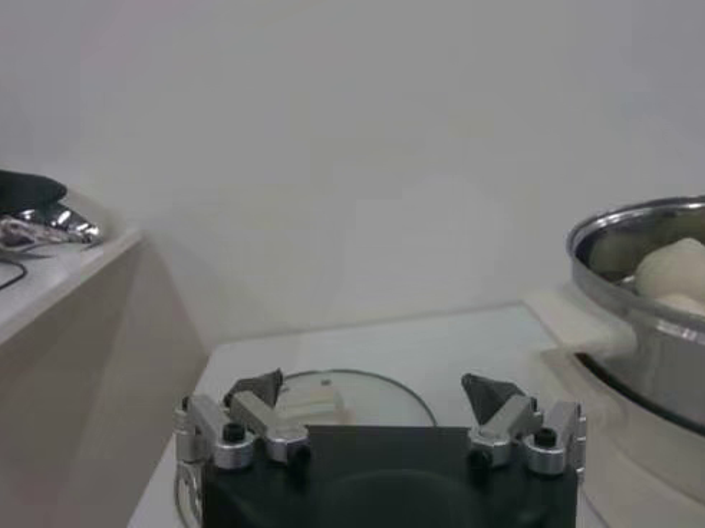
> Which is more close to camera, pixel (x=688, y=448) or pixel (x=35, y=327)?
pixel (x=688, y=448)
> What's the range from the camera to pixel (x=556, y=289)?
about 35.6 cm
> I want the depth gap: how far behind pixel (x=25, y=284) is pixel (x=19, y=122)?
about 13.2 cm
> What distance separates pixel (x=399, y=337) from the camera?
about 69.1 cm
> Looking at this photo, what's the depth of pixel (x=371, y=340)?
about 69.8 cm
